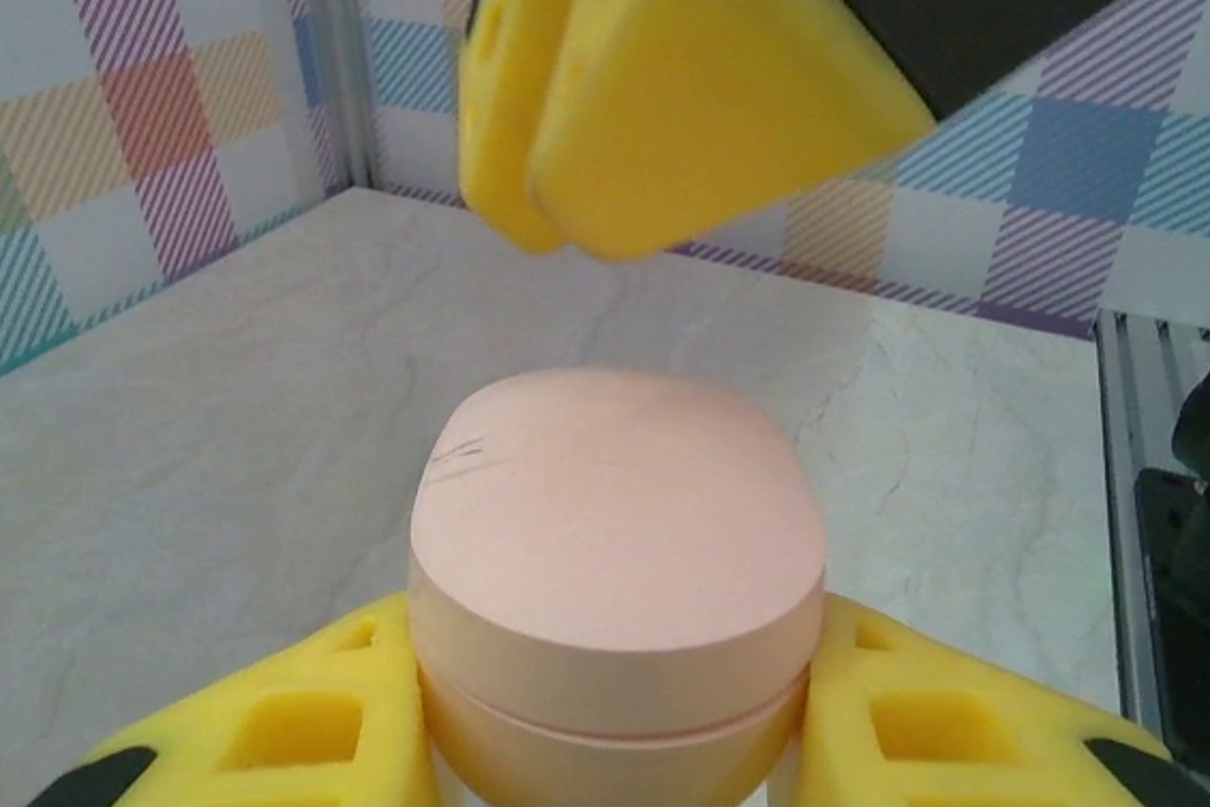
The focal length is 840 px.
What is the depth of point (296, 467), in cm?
50.8
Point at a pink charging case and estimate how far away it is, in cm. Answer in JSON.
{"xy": [617, 531], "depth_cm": 7.2}
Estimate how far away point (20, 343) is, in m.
0.624
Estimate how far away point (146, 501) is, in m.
0.481
